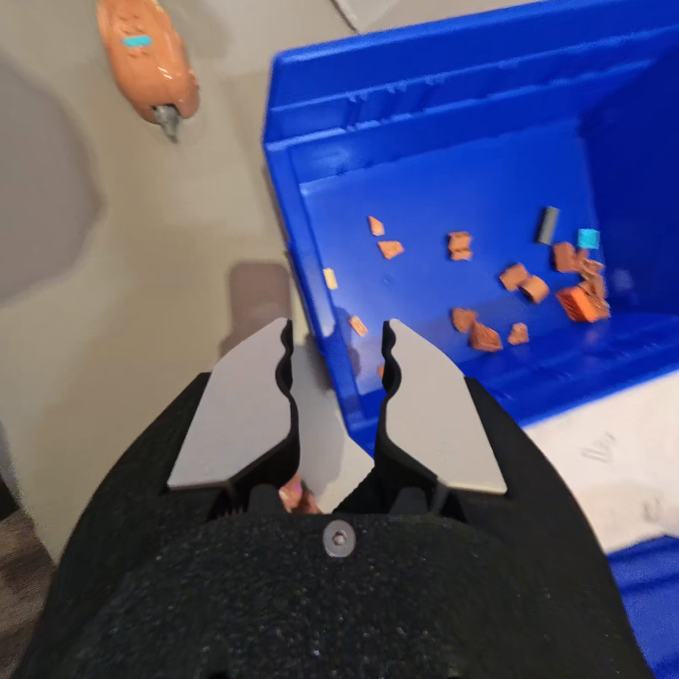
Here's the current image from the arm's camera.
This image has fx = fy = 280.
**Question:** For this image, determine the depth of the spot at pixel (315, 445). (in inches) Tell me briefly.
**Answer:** Looks like 10.0 inches.

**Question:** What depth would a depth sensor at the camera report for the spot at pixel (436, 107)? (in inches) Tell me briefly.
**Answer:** That's 7.4 inches.

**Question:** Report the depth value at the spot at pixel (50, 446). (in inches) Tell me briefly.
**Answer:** Looks like 8.8 inches.

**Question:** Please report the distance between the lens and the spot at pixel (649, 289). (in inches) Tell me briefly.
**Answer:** Roughly 9.6 inches.

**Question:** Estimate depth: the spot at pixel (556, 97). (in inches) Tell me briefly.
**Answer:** Roughly 8.4 inches.

